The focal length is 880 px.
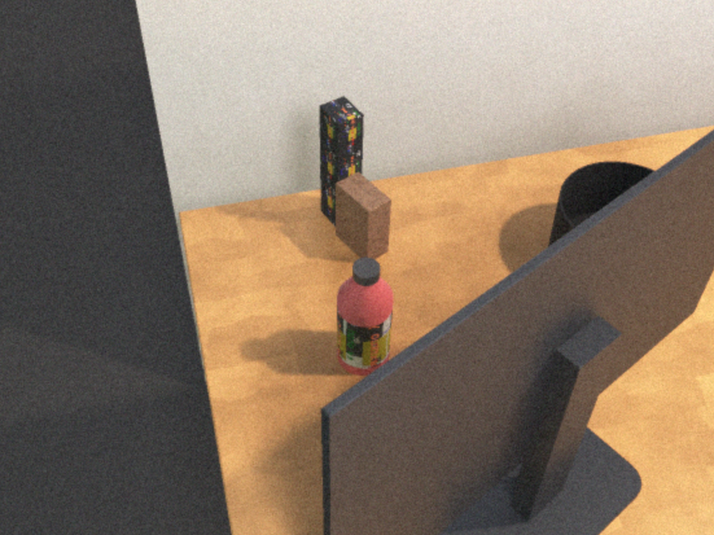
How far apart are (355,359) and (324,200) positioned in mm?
266

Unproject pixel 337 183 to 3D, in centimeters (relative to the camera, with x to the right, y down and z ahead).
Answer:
(-2.5, -10.7, 111.2)

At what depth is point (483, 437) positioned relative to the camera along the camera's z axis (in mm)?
730

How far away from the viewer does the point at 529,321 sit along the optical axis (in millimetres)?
641

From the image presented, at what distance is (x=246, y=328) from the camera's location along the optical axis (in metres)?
1.079

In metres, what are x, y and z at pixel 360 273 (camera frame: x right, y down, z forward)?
(0.004, 0.007, 0.934)

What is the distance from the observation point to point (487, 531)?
0.901 m

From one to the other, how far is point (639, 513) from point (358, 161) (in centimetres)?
52.7

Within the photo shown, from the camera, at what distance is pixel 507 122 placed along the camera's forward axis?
1.702m

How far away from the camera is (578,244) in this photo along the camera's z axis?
24.26 inches

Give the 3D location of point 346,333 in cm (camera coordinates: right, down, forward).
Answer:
(-1.2, 7.4, 98.7)

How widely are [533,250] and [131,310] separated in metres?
1.356

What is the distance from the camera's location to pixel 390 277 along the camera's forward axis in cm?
113.7

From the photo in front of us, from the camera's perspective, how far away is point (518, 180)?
126.5 cm

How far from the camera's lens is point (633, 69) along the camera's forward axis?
1.681m

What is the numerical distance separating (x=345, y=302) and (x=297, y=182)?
75.3 cm

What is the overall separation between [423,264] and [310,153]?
552 millimetres
